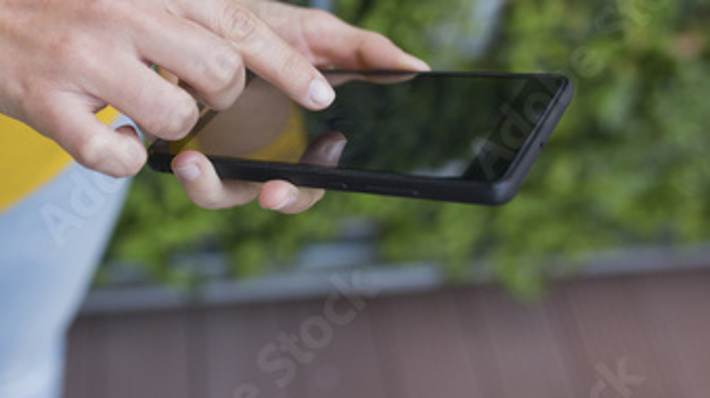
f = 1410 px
Report the depth value at the smartphone. -> Roughly 503 mm
Estimate the physical length of the smartphone from the picture. -> Roughly 145 mm
